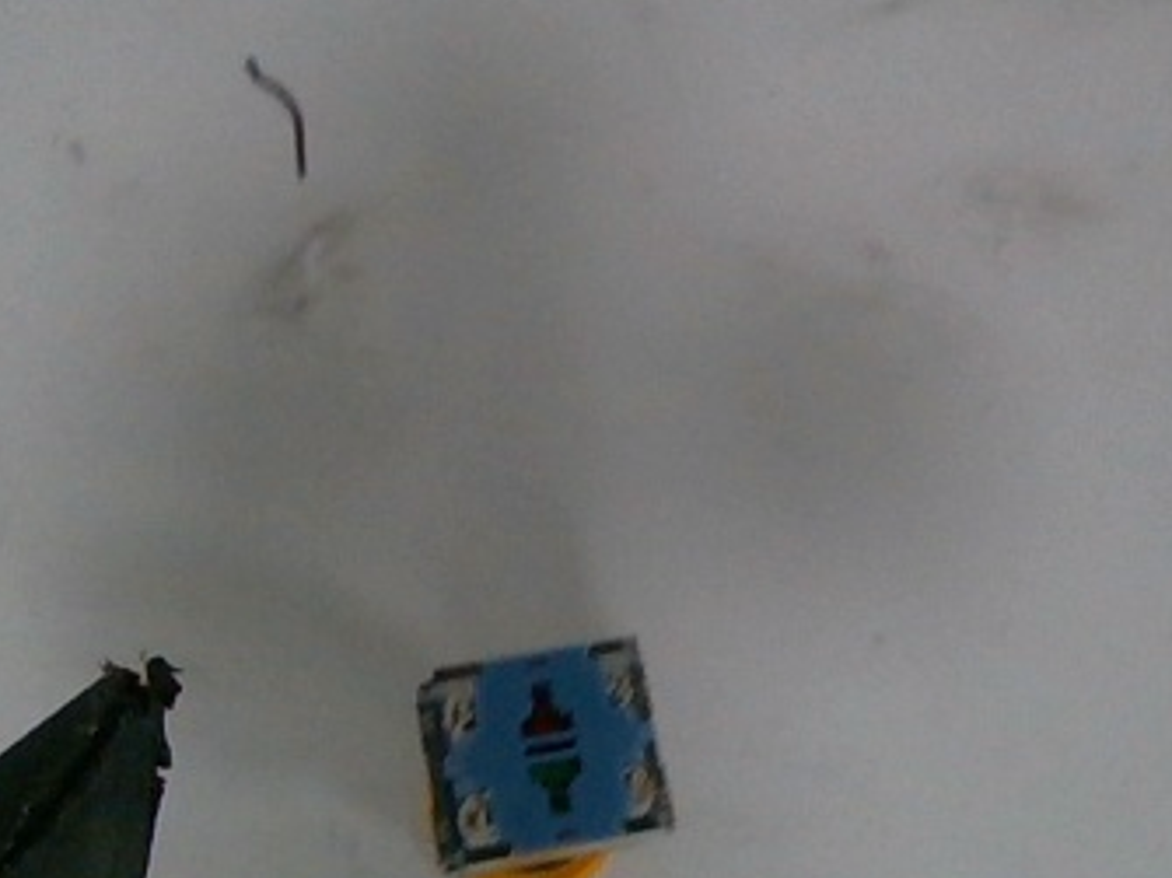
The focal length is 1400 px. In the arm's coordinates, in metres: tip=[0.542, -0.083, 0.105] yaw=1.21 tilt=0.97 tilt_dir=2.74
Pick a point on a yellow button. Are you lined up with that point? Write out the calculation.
Yellow button: at (551, 771)
Going straight down, the gripper lands at: (576, 872)
Gap right in the image ≈ -0.005 m
Gap up in the image ≈ 0.013 m
Image right, in the arm's axes = (cos(yaw), sin(yaw)) = (cos(1.21), sin(1.21)) = (0.353, 0.936)
Image up, in the arm's axes = (-sin(yaw), cos(yaw)) = (-0.936, 0.353)
Move = gap right × image right + gap up × image up = -0.005 × (0.353, 0.936) + 0.013 × (-0.936, 0.353) = (-0.014, 0.000) m
New position = tip + move = (0.542, -0.083) + (-0.014, 0.000) = (0.528, -0.083) m
Distance to move = √((-0.014)² + 0.000²) = 0.014 m
Lined up (within 0.02 m)? 0.014 < 0.02, so yes
